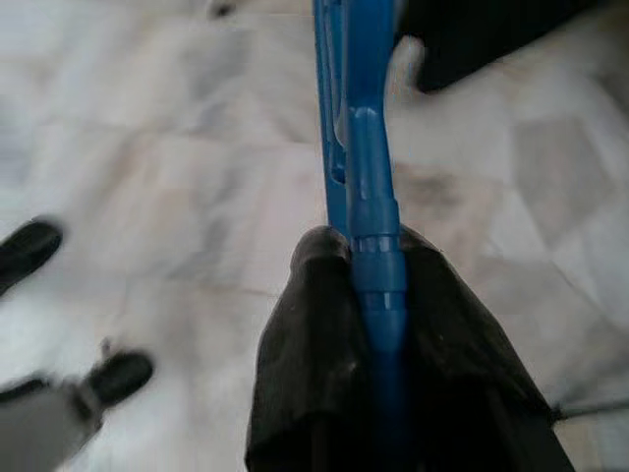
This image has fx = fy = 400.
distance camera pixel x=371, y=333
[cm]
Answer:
6.2 cm
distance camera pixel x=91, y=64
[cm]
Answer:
80.6 cm
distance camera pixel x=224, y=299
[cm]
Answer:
68.5 cm
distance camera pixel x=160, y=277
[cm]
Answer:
67.1 cm
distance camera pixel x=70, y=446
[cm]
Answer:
35.0 cm
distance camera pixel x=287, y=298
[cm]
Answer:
6.7 cm
